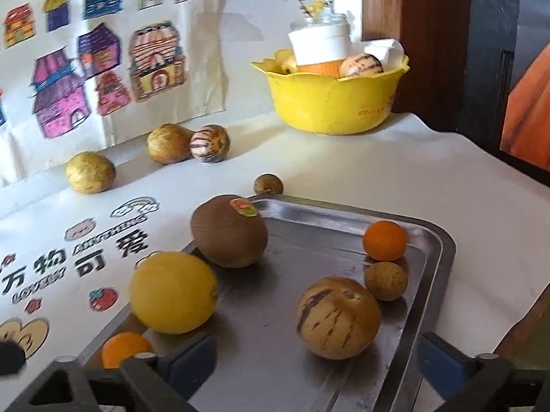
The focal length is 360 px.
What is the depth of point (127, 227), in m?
0.335
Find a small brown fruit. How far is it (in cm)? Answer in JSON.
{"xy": [386, 281], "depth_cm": 23.2}
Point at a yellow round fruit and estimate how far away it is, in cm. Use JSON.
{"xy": [173, 292], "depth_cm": 20.6}
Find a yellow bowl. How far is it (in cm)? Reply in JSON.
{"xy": [331, 97], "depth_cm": 41.3}
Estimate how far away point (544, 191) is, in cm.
37.5
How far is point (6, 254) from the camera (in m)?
0.302
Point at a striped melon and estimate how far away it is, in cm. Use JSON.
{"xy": [338, 317], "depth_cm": 18.8}
